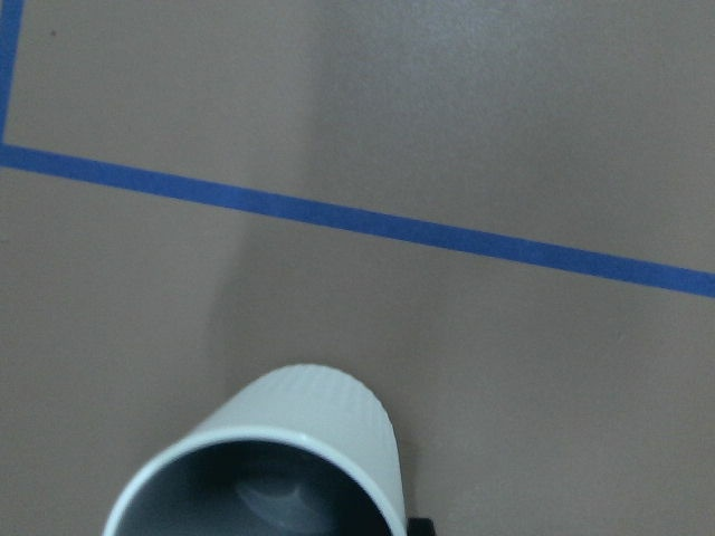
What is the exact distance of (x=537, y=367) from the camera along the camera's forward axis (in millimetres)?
229

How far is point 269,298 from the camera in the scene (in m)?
0.23

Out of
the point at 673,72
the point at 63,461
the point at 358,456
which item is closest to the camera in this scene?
the point at 358,456

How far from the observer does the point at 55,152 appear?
234mm

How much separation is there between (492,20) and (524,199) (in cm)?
7.8

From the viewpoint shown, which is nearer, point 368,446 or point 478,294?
point 368,446

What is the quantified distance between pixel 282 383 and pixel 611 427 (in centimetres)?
14.7

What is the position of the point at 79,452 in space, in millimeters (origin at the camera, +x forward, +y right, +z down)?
(240, -130, 87)

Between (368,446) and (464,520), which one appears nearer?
(368,446)

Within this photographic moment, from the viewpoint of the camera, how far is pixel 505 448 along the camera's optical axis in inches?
9.11

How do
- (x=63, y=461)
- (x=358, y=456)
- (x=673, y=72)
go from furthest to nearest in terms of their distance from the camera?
(x=63, y=461)
(x=673, y=72)
(x=358, y=456)

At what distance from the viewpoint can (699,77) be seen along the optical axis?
21.9cm

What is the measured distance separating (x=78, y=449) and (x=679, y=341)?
0.907 ft

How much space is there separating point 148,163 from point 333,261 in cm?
9.4

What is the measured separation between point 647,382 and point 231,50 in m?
0.23

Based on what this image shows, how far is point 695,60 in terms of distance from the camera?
21.9 cm

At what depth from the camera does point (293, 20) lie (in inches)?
8.90

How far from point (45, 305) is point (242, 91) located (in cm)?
13.4

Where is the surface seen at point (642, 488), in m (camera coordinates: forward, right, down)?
(0.229, 0.126, 0.099)

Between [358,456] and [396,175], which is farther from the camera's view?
[396,175]

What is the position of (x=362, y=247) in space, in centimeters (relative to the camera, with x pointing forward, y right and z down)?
(23.0, 0.2, -0.8)

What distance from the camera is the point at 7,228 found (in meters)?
0.24

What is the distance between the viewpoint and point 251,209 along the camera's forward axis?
0.23 meters
